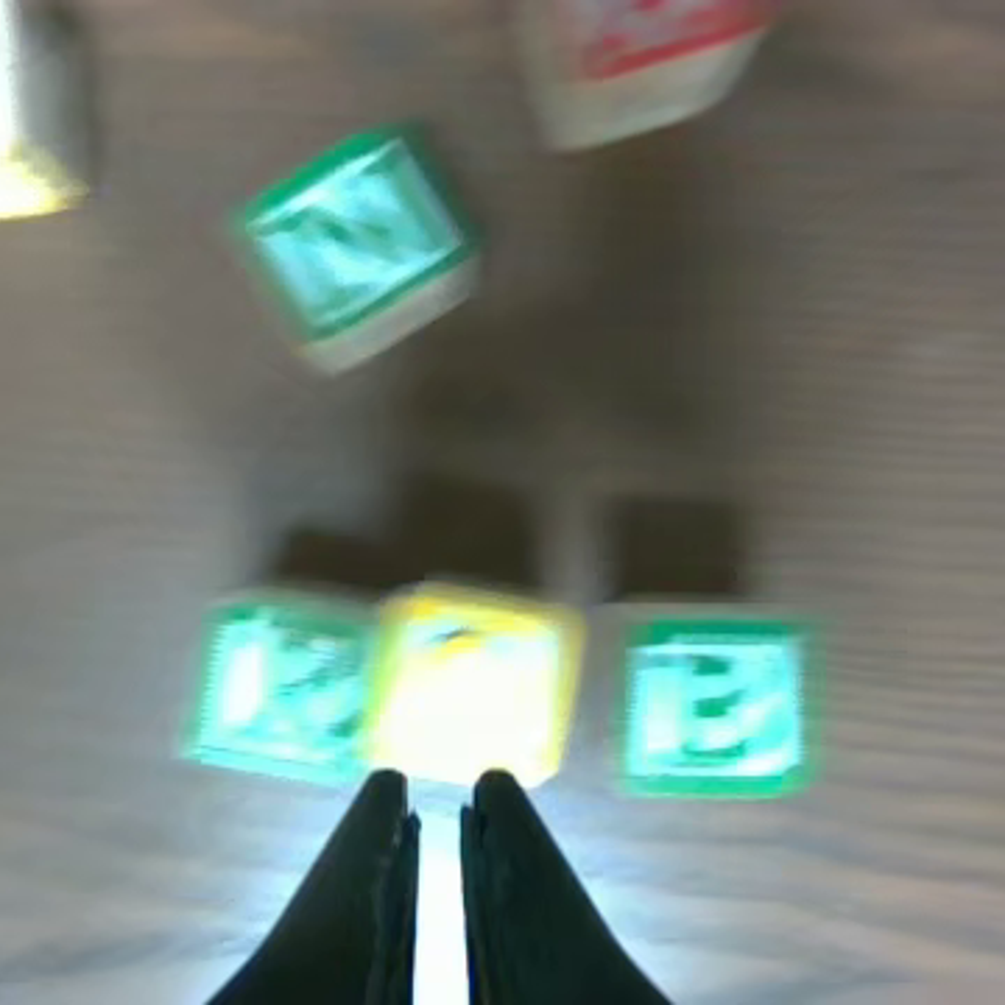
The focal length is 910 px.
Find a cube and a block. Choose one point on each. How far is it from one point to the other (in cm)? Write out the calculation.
Cube: at (718, 671), depth ≈ 15.2 cm
Block: at (353, 235), depth ≈ 15.5 cm
Difference in the image plane ≈ 9.6 cm
Depth difference = 15.5 - 15.2 = 0.3 cm
Straight-line distance = sqrt(difference in the image plane^2 + depth difference^2) = sqrt(9.6^2 + 0.3^2) = 9.6 cm
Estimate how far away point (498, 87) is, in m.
0.185
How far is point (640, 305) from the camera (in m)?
0.184
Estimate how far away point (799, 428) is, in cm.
18.2
